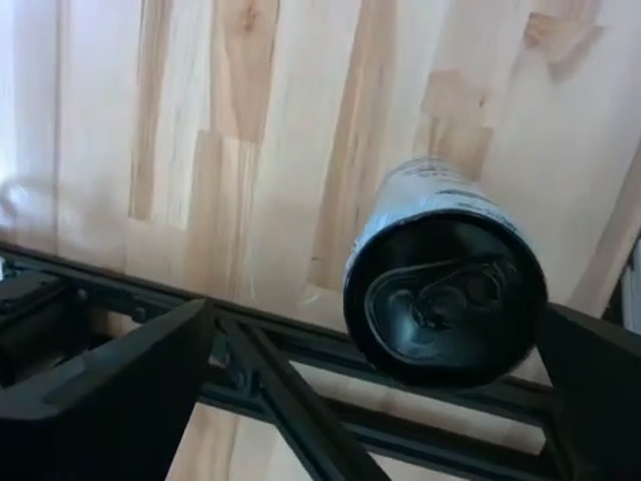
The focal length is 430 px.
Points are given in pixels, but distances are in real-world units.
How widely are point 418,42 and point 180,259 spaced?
20.4 cm

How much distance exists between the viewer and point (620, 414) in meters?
0.077

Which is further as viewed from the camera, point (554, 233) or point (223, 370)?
point (223, 370)

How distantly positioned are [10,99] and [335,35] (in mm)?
218

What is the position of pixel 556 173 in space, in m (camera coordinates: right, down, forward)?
(0.137, -0.039, 0.245)

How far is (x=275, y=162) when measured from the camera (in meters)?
0.271

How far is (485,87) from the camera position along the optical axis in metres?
0.239

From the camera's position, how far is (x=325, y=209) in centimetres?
27.4

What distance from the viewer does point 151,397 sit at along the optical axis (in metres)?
0.078

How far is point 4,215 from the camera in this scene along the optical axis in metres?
0.315

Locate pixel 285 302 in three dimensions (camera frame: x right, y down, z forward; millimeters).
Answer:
(-24, 43, 297)

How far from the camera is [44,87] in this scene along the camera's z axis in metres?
0.283

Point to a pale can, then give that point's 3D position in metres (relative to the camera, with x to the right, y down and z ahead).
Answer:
(446, 301), at (0.034, 0.016, 0.115)

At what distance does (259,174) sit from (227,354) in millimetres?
114

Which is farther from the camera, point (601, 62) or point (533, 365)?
point (533, 365)

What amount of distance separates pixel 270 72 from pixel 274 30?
2.3cm

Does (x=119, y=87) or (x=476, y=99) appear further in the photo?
(x=119, y=87)

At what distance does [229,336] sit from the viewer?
0.892 ft
